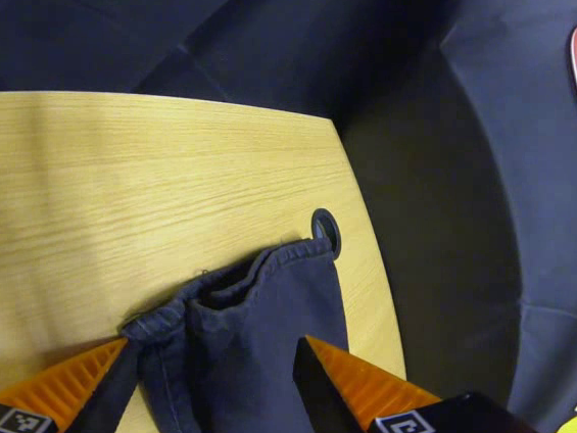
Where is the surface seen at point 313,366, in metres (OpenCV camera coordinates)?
(0.013, 0.072, 0.126)

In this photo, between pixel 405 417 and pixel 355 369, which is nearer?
pixel 405 417

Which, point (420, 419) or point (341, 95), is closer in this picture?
point (420, 419)

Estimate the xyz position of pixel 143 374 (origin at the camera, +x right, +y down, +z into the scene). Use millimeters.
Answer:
(-69, 92, 135)

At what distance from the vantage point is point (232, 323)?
0.163 metres

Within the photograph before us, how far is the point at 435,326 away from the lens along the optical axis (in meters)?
0.399

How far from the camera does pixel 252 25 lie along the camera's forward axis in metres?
0.397

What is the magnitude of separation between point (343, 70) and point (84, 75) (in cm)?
41.4

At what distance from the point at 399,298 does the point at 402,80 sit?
1.058ft

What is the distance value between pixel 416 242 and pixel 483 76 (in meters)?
0.244

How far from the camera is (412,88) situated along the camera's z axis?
1.131 ft

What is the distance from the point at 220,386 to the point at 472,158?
1.133 feet

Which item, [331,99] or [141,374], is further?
[331,99]

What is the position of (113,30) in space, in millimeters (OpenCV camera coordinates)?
(-242, -320, 360)

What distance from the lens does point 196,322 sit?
15.3 centimetres

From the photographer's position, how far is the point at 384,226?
421 mm

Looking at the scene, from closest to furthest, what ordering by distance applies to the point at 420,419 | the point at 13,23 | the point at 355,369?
the point at 420,419, the point at 355,369, the point at 13,23

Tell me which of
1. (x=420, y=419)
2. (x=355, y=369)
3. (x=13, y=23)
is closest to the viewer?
(x=420, y=419)

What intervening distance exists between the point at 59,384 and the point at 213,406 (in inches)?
3.75

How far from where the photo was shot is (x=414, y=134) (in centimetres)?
36.2

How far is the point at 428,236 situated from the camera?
38.4 cm

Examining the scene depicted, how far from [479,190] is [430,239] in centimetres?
9.5

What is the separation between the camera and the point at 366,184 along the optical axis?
416 mm
